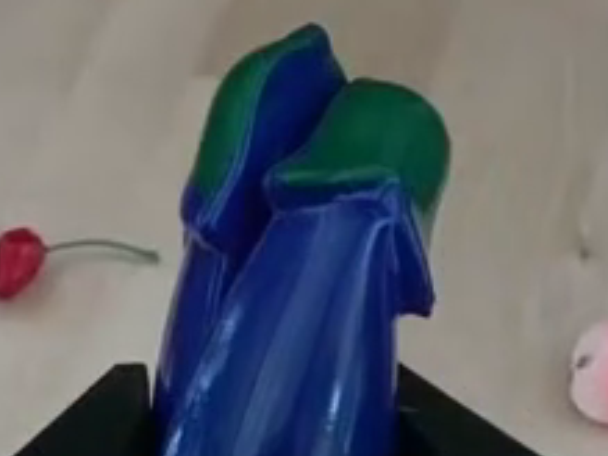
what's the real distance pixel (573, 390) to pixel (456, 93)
That's roughly 134mm.
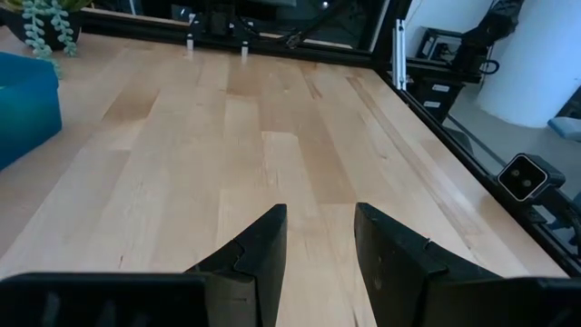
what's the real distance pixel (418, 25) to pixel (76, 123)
That's roughly 3716mm.
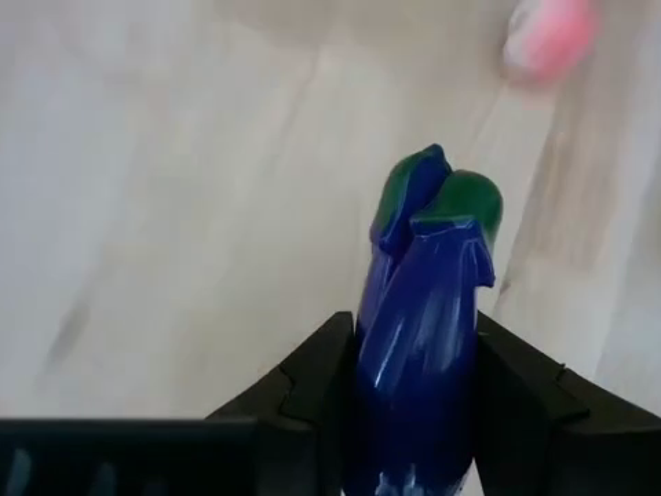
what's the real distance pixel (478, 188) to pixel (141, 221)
That's roughly 111mm.
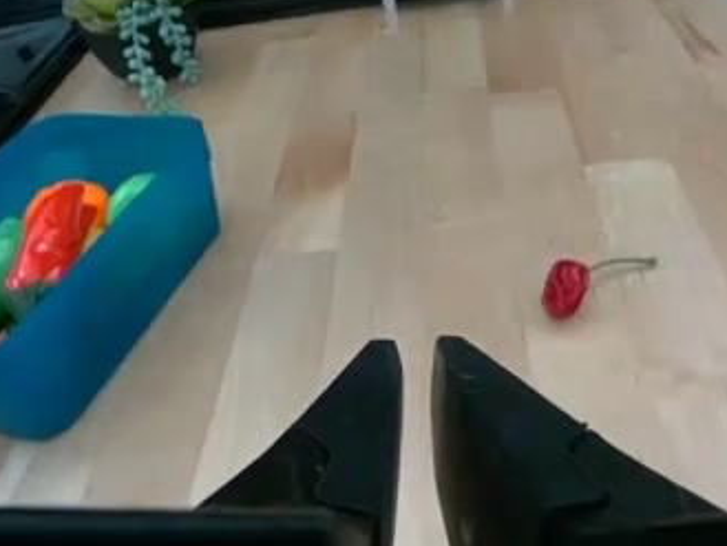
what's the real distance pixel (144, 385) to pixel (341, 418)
That's roughly 284mm.
